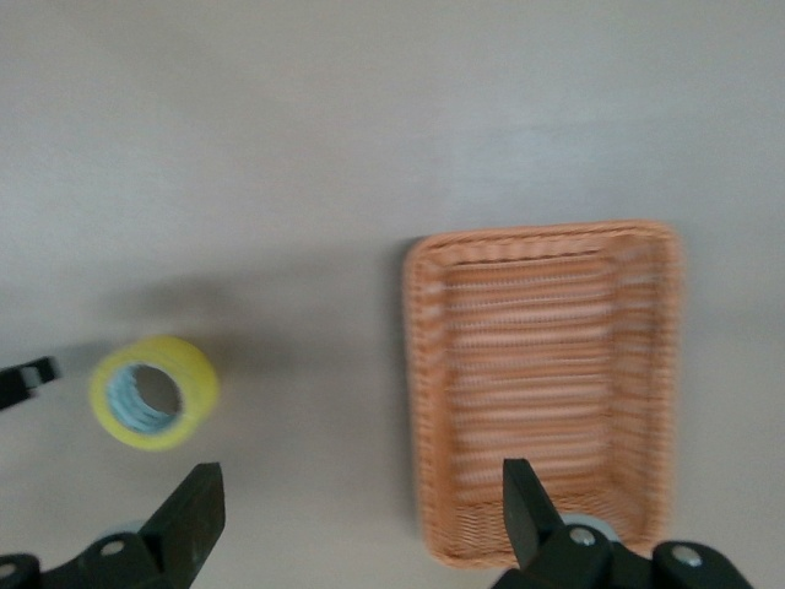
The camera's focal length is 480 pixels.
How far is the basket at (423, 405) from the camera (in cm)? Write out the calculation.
Real size ~ 24.7 cm
Opposite edges: (410, 403), (675, 387)
Size in the image = sqrt((675 - 410)**2 + (403 - 387)**2) = 265 px
Distance = focal length * real size / size in the image = 480 * 24.7 / 265 = 44.7 cm
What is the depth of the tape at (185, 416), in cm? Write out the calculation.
Real size ~ 10.8 cm
Opposite edges: (115, 352), (194, 431)
Size in the image = sqrt((194 - 115)**2 + (431 - 352)**2) = 112 px
Distance = focal length * real size / size in the image = 480 * 10.8 / 112 = 46.3 cm
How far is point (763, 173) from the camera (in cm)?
46.0
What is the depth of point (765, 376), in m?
0.50
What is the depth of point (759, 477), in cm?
52.3
